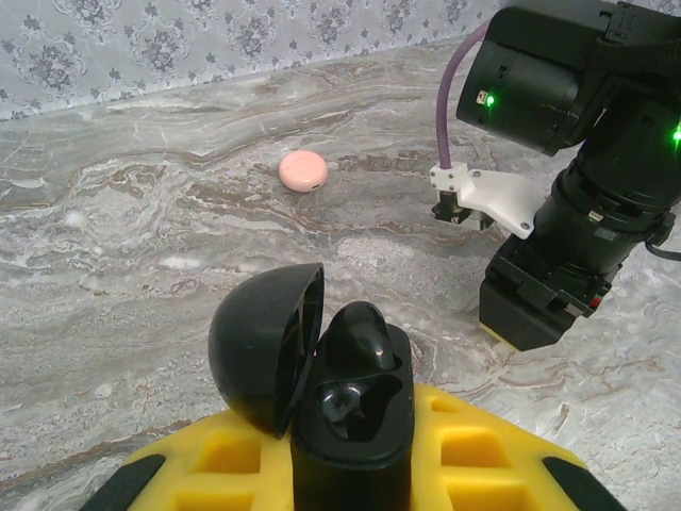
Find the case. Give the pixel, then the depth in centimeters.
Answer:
[358,409], 7.4 centimeters

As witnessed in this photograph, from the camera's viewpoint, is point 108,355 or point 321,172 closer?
point 108,355

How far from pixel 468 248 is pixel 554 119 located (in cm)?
19.6

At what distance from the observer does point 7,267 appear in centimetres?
33.5

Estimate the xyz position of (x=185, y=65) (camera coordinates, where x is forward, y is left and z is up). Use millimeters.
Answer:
(524, 202, 241)

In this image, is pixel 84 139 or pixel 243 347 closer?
pixel 243 347

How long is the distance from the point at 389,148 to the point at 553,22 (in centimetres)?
28.8

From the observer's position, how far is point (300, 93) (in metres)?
0.530

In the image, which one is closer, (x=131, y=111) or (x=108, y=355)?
(x=108, y=355)

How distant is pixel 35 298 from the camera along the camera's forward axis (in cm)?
32.0

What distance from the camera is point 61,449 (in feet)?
0.850

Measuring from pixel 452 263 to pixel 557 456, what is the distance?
328 millimetres

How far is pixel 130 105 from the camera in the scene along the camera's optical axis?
480 millimetres

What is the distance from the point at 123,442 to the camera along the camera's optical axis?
26.5 centimetres

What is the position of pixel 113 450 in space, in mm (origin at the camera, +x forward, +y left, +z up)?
(262, 147, -123)

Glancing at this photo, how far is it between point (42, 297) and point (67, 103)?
28.0 cm

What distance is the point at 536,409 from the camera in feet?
1.001

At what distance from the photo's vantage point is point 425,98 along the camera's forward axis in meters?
0.552
